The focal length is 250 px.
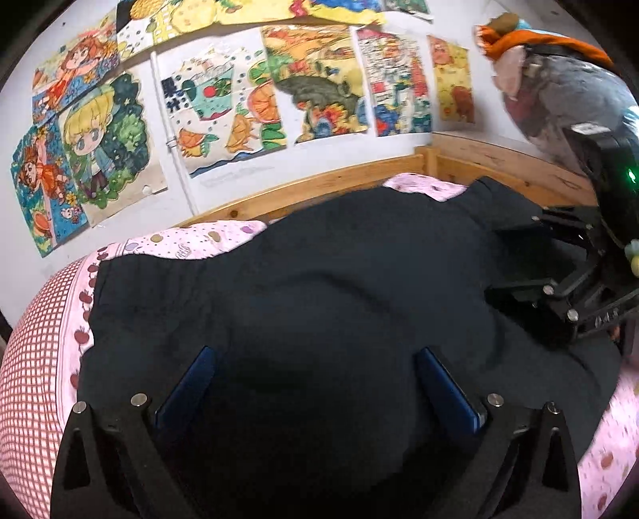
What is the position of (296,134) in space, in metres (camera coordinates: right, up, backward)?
(-0.049, 0.369, -0.555)

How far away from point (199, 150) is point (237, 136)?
0.10 meters

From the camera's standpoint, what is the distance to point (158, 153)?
1.443ft

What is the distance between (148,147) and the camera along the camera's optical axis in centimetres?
42.1

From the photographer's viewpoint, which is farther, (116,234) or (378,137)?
(378,137)

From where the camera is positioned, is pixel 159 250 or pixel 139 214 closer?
pixel 159 250

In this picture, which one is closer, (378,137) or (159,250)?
(159,250)

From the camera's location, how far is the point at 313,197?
59.3 centimetres

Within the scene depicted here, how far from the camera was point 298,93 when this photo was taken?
49.5 cm

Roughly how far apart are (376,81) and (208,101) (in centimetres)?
47.1

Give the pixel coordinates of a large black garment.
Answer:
(320, 280)

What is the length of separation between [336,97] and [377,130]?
16.5 centimetres

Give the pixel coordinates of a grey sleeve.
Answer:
(575,100)

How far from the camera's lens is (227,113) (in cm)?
46.2

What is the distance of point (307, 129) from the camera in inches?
21.95

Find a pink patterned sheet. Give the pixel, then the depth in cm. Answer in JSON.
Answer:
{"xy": [188, 242], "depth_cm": 29.6}

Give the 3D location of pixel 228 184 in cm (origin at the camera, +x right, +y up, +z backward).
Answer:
(-21.7, 23.4, -55.4)

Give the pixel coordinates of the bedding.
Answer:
(28, 379)

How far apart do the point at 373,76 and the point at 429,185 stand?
16.55 inches

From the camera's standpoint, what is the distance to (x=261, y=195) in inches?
21.47

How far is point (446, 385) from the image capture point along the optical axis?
0.08 meters
